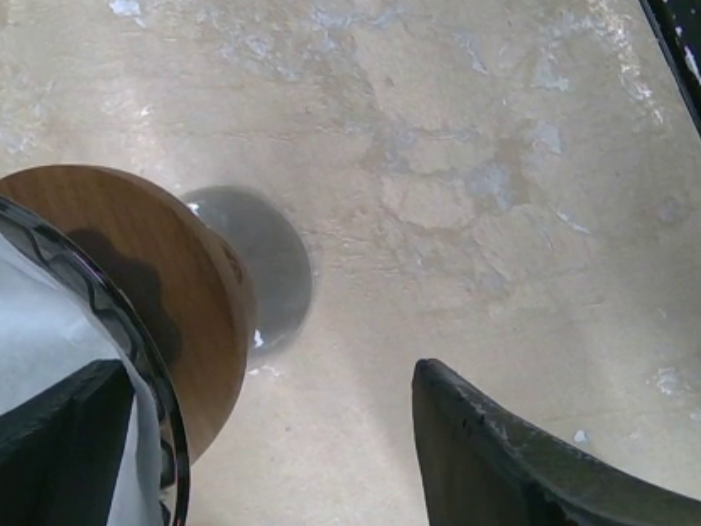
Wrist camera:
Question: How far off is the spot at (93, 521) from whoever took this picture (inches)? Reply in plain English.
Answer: 4.7 inches.

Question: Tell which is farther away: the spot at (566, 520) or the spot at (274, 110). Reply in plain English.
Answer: That would be the spot at (274, 110).

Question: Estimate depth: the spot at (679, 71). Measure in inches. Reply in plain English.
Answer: That's 11.3 inches.

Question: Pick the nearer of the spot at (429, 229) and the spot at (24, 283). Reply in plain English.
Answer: Closer: the spot at (24, 283)

